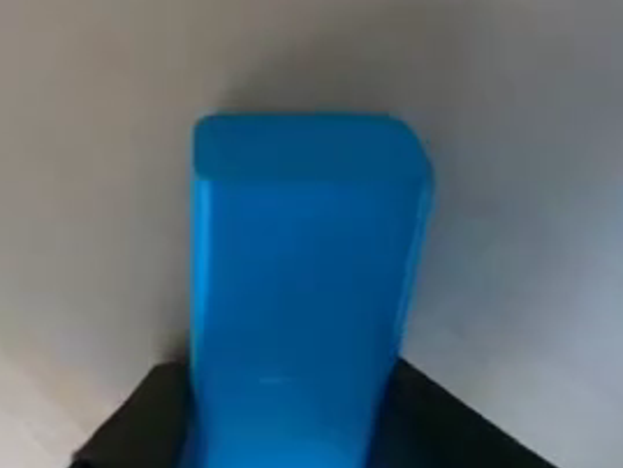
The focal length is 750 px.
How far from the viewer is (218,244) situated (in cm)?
8.0

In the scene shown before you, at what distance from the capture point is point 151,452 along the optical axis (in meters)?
0.07

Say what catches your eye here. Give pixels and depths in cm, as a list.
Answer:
- blue bar block [290, 348]: 8.9 cm

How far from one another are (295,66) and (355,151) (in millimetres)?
12

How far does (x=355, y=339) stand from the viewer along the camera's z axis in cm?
8.9

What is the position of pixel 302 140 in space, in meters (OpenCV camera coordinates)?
(-0.001, -0.010, 0.084)

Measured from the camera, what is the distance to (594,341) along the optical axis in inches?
4.45

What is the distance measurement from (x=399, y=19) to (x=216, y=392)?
0.157 feet

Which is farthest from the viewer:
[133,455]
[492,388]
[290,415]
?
[492,388]

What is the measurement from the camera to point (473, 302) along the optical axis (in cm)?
10.7

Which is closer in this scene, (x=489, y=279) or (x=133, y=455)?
(x=133, y=455)

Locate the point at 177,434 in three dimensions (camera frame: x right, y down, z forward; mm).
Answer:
(-15, 22, 79)

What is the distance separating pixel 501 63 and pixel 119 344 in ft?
0.20

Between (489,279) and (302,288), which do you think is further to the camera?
(489,279)

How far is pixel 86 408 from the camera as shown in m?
0.11

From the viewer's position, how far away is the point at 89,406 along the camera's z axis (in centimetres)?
11.1

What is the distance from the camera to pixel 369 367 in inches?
3.61

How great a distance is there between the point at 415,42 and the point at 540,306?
0.142 feet
